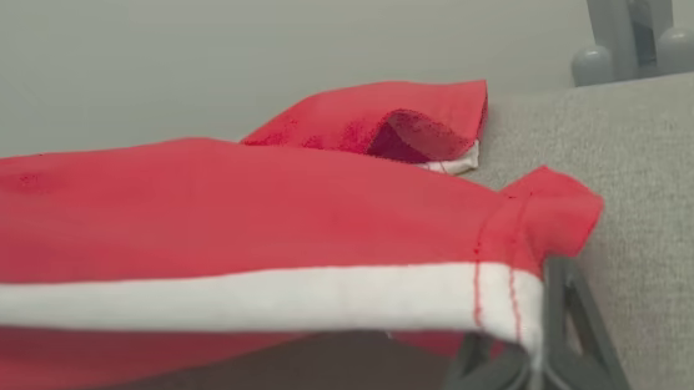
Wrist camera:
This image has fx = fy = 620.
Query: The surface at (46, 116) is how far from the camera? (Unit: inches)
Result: I'd say 31.7 in.
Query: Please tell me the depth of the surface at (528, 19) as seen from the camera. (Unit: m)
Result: It's about 0.509 m away.
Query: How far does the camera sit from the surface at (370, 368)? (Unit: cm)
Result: Approximately 20.5 cm.
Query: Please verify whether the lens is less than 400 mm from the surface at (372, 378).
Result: Yes.
